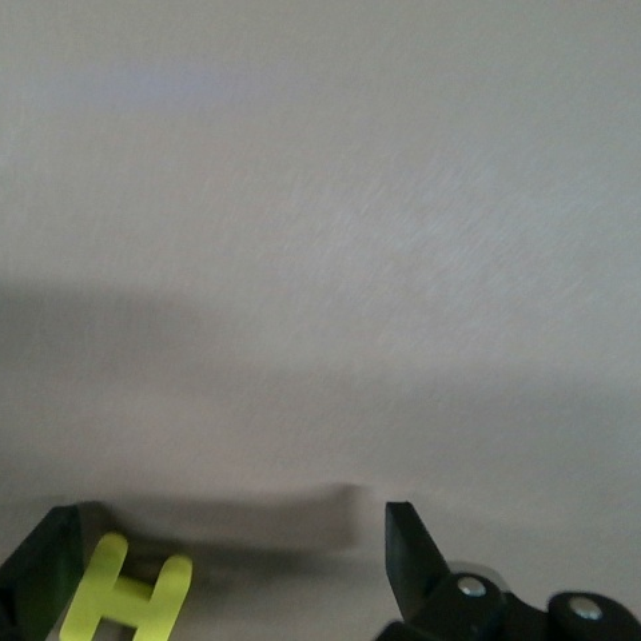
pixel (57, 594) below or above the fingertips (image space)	Below.
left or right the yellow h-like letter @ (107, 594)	Left.
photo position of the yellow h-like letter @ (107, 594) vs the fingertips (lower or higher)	Lower.
